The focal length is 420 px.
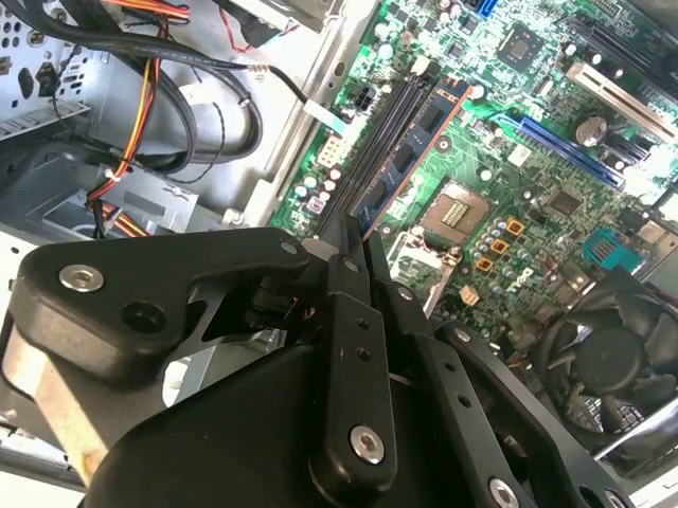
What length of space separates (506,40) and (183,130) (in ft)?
0.719

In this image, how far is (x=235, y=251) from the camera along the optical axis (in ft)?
0.317

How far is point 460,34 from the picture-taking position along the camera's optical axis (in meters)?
0.254

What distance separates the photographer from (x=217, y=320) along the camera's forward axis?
0.101m

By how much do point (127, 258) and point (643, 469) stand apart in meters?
0.285

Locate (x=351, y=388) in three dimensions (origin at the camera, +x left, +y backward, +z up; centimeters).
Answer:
(-0.2, -7.1, -2.3)

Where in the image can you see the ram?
(410, 153)

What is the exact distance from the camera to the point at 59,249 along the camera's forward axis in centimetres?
7.0

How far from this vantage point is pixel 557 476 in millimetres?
78

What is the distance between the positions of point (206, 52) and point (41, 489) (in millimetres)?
272

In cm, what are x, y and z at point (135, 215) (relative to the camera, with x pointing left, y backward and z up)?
(13.2, -27.1, 2.5)

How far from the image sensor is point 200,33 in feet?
0.859

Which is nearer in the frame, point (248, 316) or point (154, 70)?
point (248, 316)

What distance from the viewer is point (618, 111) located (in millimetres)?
271

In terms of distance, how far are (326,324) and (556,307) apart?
322 millimetres

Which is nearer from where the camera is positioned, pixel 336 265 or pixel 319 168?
pixel 336 265

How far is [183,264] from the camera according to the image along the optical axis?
8.4 cm

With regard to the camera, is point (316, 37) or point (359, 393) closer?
point (359, 393)
